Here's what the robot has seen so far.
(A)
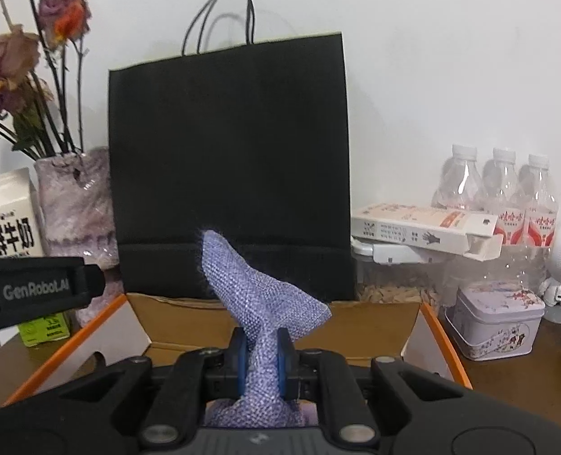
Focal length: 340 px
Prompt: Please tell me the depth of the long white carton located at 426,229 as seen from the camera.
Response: About 28.7 cm.

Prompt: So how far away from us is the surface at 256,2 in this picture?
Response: About 35.8 cm.

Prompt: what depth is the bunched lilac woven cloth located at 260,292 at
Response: About 14.0 cm.

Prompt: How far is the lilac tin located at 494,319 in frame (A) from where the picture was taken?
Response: About 28.8 cm.

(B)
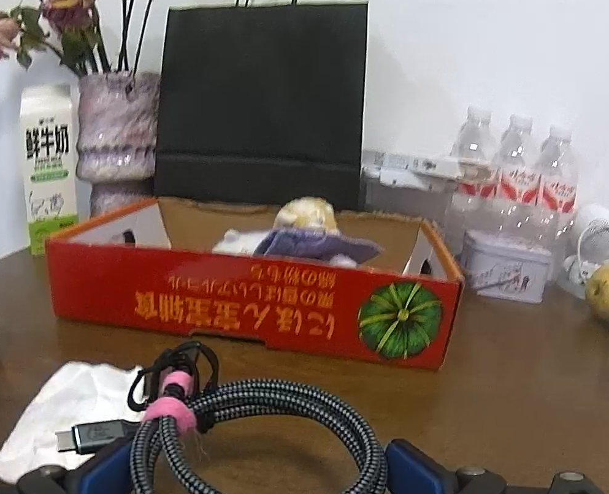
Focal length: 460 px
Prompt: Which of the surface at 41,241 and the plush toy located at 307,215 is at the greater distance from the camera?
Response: The surface at 41,241.

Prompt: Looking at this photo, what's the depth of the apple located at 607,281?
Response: About 44.5 cm.

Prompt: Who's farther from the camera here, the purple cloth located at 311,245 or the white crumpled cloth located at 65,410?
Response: The purple cloth.

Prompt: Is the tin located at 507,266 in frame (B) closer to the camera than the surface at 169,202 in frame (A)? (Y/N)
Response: N.

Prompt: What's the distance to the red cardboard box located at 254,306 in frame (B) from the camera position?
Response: About 31.9 cm.

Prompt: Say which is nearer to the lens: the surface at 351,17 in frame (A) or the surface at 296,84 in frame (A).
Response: The surface at 296,84 in frame (A).

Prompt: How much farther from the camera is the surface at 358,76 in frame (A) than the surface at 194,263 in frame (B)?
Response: 5.8 cm.

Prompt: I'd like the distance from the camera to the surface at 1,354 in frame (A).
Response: About 31.0 cm.

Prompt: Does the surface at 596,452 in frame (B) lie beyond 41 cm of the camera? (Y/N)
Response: N.

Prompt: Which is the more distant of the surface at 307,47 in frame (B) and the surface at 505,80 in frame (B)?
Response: The surface at 505,80 in frame (B).

